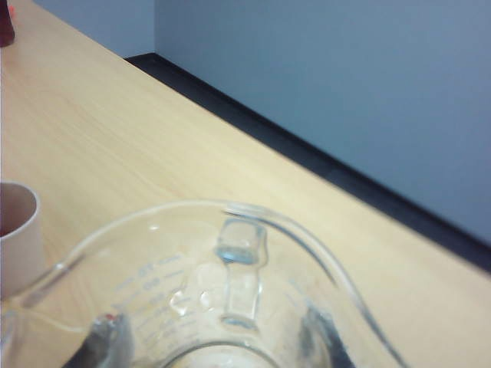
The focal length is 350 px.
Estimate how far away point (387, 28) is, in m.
1.392
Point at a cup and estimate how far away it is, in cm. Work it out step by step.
Position in the image: (23, 254)
Edge pixels: (21, 184), (23, 288)
Size in pixels = √((23 − 21)² + (288 − 184)²) = 104 px
True size ≈ 9.6 cm
Distance from the camera = focal length × true size ÷ size in pixels = 350 × 9.6 ÷ 104 = 32.3 cm
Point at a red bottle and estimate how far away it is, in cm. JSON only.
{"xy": [8, 34], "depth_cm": 69.6}
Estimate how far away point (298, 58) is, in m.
1.748
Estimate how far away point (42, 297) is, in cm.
33.2
